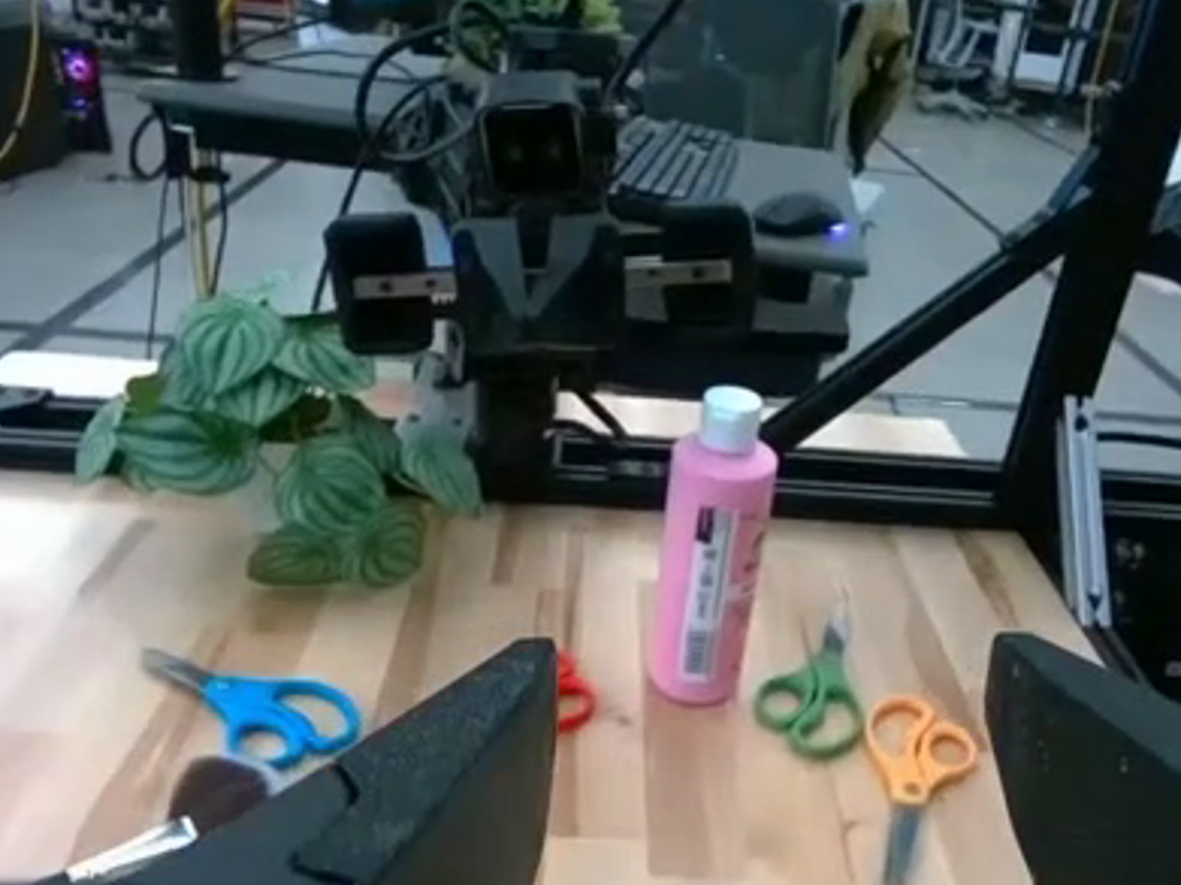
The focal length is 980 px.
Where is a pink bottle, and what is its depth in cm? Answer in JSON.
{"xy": [717, 481], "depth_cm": 44.5}
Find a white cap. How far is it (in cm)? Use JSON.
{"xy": [729, 406], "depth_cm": 44.4}
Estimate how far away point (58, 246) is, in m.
3.669
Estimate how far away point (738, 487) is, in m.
0.446
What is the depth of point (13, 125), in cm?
428.0
